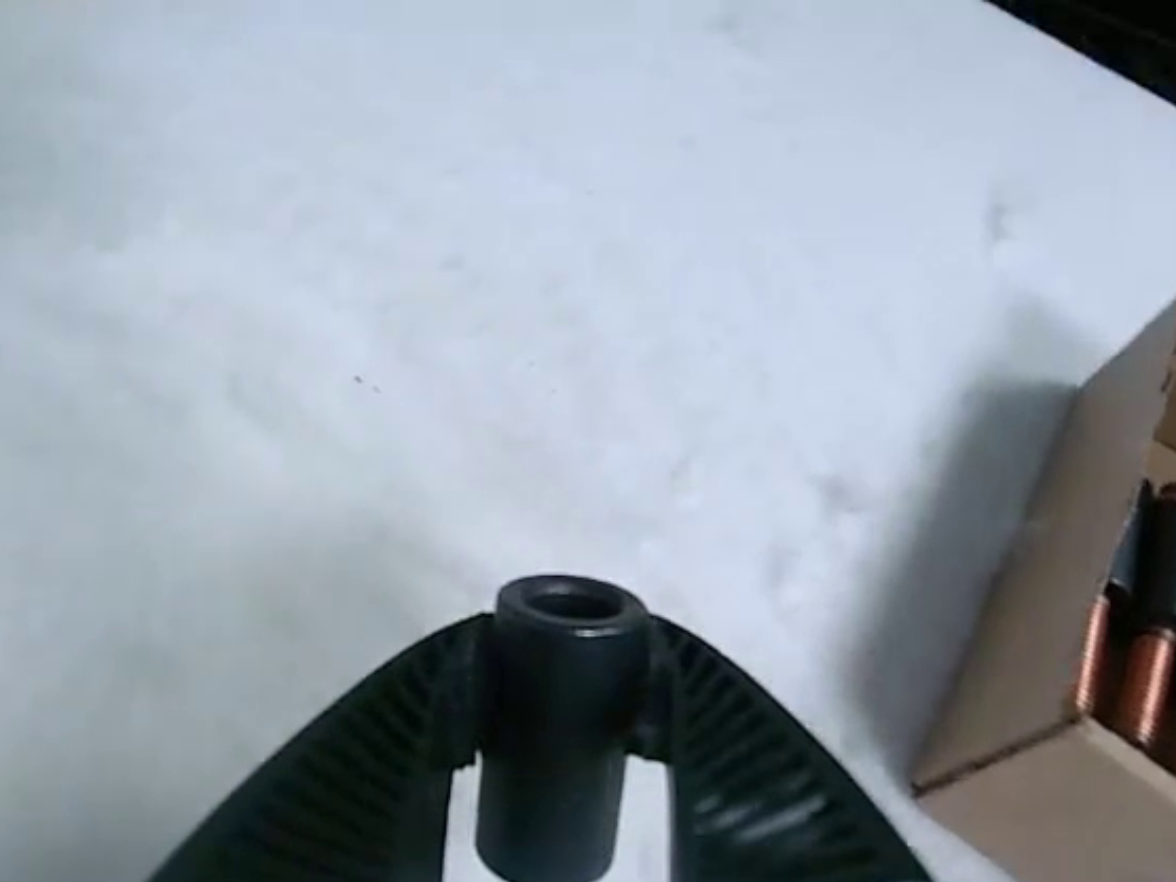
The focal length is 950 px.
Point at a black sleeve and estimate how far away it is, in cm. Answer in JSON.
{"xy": [559, 730], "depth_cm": 12.0}
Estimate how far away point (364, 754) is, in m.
0.102
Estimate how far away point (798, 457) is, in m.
0.242
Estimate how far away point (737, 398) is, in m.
0.247
